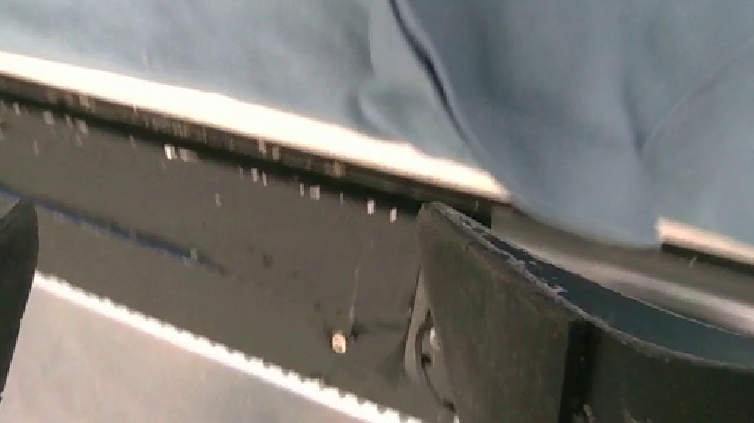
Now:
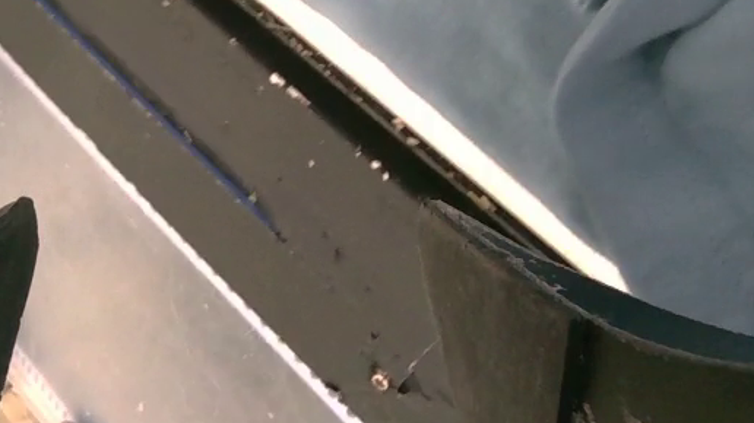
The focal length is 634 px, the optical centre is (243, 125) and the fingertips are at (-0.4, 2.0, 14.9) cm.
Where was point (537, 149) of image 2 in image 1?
[318, 96]
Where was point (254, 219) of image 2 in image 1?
[202, 270]
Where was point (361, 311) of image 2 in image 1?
[301, 295]
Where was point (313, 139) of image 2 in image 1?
[211, 181]
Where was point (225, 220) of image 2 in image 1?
[182, 285]
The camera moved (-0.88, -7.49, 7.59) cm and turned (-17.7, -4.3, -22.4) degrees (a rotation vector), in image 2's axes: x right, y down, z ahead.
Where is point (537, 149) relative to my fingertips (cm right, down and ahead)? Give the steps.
Same point in image 1: (318, 96)
Lens distortion: small
With the camera's turn undone = (318, 96) rotated by (17.7, 4.3, 22.4) degrees = (417, -62)
Disparity in y = -62 − 149 = -211 px
Pixels from centre = -62 − 125 = -187 px
Depth = (focal length × move down − pixels from centre × move ahead) / disparity = (634 × (-7.49) − (-187) × 7.59) / (-211) = (-4748.66 − (-1419.33)) / (-211) = -3329.33 / (-211) = 15.8 cm
Right of the camera = (x − centre x) × depth / focal length = (537 − 243) × 15.8 / 634 = 7.3 cm
Down from the camera = (y − centre y) × depth / focal length = (149 − 125) × 15.8 / 634 = 0.6 cm
From the fingertips = (right, down, depth) − fingertips = (7.3, 0.6, 15.8) − (-0.4, 2.0, 14.9) = (7.7, -1.4, 0.9) cm
Between the fingers? no
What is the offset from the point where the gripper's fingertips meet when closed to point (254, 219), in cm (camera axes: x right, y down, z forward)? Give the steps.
Same point in image 1: (202, 270)
Lens distortion: small
With the camera's turn undone = (202, 270) rotated by (17.7, 4.3, 22.4) degrees = (236, 59)
Disparity in y = 59 − 219 = -160 px
Pixels from centre = 59 − 125 = -66 px
Depth = (focal length × move down − pixels from centre × move ahead) / disparity = (634 × (-7.49) − (-66) × 7.59) / (-160) = (-4748.66 − (-500.94)) / (-160) = -4247.72 / (-160) = 26.5 cm
Right of the camera = (x − centre x) × depth / focal length = (254 − 243) × 26.5 / 634 = 0.5 cm
Down from the camera = (y − centre y) × depth / focal length = (219 − 125) × 26.5 / 634 = 3.9 cm
From the fingertips = (right, down, depth) − fingertips = (0.5, 3.9, 26.5) − (-0.4, 2.0, 14.9) = (0.9, 1.9, 11.6) cm
Between the fingers? no
